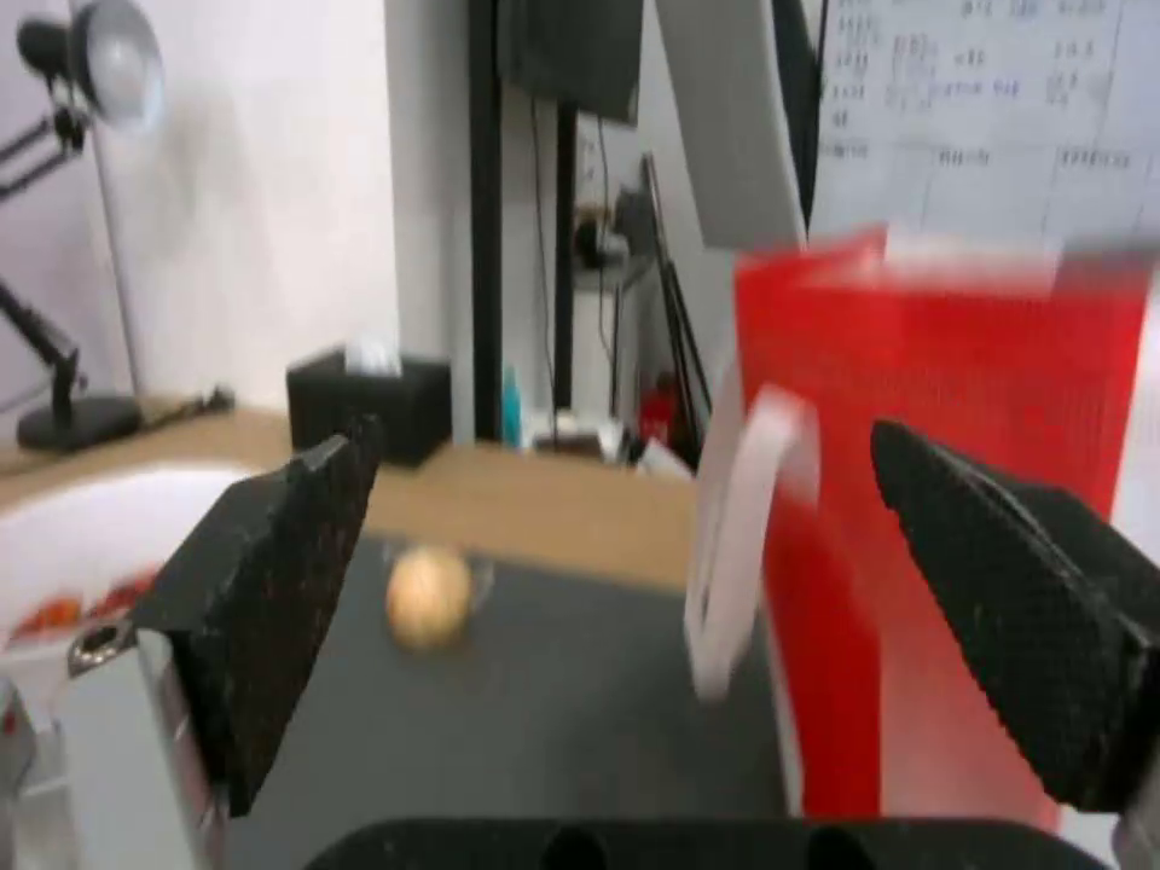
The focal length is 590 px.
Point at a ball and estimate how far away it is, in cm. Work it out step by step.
Pixel: (427, 596)
Opposite edges: (386, 598), (474, 598)
Apparent span = 474 − 386 = 88 px
Real span ≈ 7.6 cm
Depth = focal length × real span ÷ apparent span = 590 × 7.6 ÷ 88 = 51.0 cm
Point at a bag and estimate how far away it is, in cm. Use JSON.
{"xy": [993, 375], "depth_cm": 16.1}
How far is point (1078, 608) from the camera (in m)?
0.074
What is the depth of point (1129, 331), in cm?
13.9
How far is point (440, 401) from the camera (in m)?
0.875
